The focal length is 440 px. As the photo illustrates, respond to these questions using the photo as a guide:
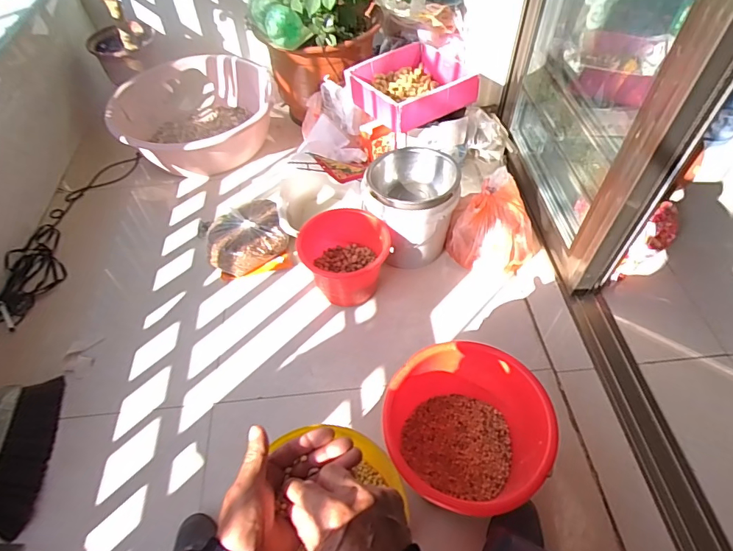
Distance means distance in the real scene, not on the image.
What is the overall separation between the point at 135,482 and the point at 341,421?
0.439 m

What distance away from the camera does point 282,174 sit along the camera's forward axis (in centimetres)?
145.8

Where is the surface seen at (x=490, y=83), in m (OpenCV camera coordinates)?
(0.394, -0.609, 1.408)

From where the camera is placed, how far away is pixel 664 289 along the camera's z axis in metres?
1.157

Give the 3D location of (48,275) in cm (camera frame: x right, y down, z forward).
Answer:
(-90.5, 0.1, 126.2)

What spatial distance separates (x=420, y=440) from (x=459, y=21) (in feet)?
4.105

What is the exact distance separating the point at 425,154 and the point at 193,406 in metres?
0.832

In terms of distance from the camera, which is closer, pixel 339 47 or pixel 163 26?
pixel 339 47

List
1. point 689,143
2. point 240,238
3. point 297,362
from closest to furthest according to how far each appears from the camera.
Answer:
point 689,143 < point 297,362 < point 240,238

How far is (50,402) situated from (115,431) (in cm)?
18.5

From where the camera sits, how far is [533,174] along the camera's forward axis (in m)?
1.303

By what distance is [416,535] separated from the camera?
84.6cm

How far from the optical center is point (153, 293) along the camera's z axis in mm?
1192

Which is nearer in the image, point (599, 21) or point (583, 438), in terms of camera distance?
point (583, 438)

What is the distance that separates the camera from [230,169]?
4.721 ft

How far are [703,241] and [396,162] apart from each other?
889mm

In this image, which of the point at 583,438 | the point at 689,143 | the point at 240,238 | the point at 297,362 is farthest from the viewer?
the point at 240,238

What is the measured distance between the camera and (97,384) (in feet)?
3.502

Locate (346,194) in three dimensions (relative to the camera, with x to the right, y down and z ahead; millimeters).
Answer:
(-61, -256, 1395)

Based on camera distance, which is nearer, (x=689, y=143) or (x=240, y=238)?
(x=689, y=143)

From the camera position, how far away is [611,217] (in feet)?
3.059

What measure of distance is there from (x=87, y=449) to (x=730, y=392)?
142.5cm

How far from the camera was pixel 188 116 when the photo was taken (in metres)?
1.667
